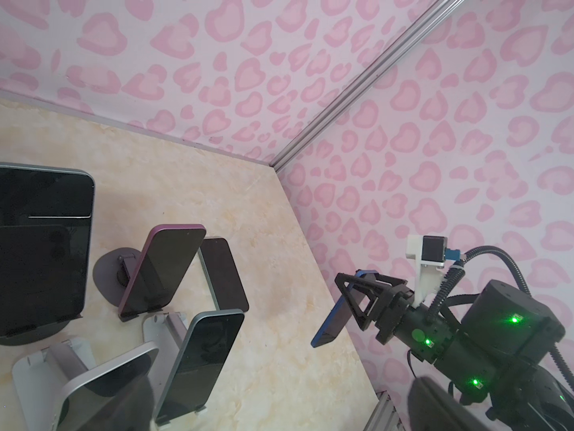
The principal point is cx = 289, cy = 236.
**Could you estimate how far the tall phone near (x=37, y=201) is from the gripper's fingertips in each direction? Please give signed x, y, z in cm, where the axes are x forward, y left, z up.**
(12.1, 19.5, 7.9)

